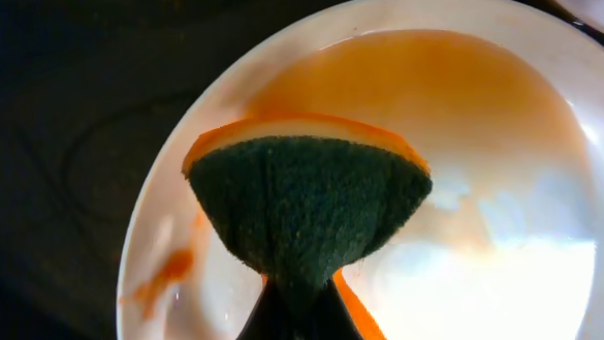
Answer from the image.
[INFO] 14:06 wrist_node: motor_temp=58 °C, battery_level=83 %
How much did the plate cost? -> The photo cannot show that.
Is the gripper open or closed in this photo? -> The gripper appears to be closed, pinching the object it holds.
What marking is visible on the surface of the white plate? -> The plate is marked with smeared orange-brown stains.
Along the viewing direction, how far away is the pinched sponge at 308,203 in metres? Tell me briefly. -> About 0.070 m from the camera.
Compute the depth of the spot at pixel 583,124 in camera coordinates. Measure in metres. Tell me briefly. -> Somewhere near 0.123 m.
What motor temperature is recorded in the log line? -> The recorded motor temperature is 58 °C.
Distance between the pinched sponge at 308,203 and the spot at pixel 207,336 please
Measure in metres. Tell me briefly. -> Straight line: 0.078 m.
